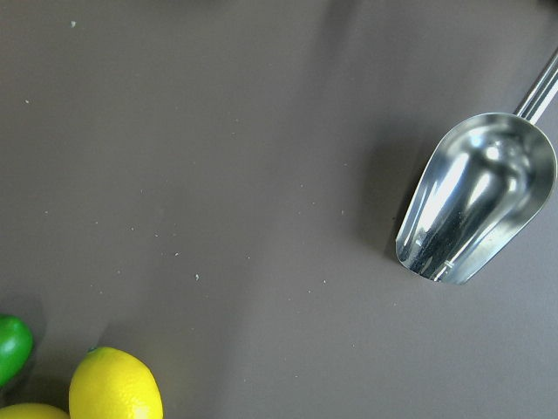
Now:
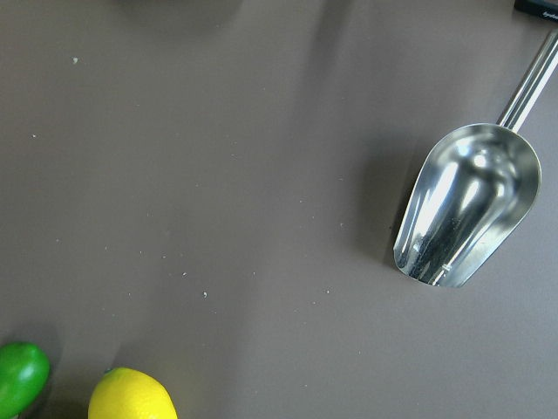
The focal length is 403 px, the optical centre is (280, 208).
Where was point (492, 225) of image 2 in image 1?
[500, 222]
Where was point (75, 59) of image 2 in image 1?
[73, 23]
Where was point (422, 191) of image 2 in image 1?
[429, 182]
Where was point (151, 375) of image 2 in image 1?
[137, 357]
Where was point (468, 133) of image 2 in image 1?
[482, 122]
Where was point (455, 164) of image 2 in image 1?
[466, 155]
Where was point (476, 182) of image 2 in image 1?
[487, 175]
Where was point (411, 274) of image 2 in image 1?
[412, 268]
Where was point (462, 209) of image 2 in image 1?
[470, 203]
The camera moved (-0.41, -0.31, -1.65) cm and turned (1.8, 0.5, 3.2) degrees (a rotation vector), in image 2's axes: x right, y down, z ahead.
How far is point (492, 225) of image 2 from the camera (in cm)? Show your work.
In image 1: (500, 222)
Lens distortion: small
Corrected for the turn = (500, 222) rotated by (-1.8, -0.5, -3.2) degrees = (496, 222)
Shift in x = 496 - 492 = 4 px, too small to triangulate
Depth by eye: about 35.3 cm
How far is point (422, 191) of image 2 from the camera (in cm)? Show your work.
In image 1: (429, 182)
Lens distortion: small
Corrected for the turn = (429, 182) rotated by (-1.8, -0.5, -3.2) degrees = (423, 187)
Shift in y = 187 - 191 = -4 px, too small to triangulate
Depth by eye: about 35.2 cm
